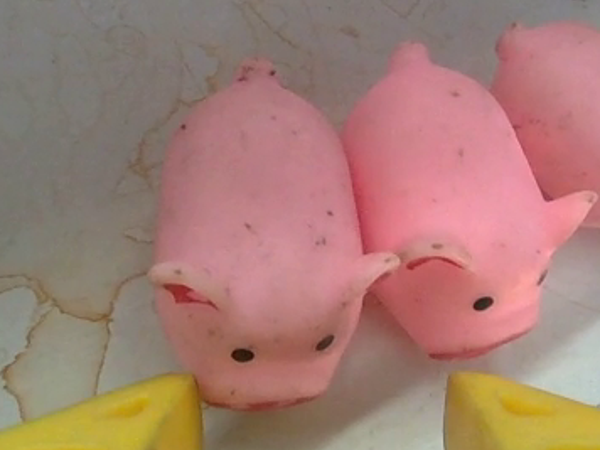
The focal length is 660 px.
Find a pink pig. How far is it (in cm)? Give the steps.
Position in the image: (449, 196)
Edge pixels: (349, 117), (538, 300)
Size in the image = sqrt((538 - 349)^2 + (300 - 117)^2) = 263 px
Physical size ≈ 4.0 cm
Distance = focal length * physical size / size in the image = 660 * 4.0 / 263 = 10.0 cm
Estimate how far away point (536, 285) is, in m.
0.100
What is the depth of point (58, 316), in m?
0.102
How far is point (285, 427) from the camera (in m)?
0.103
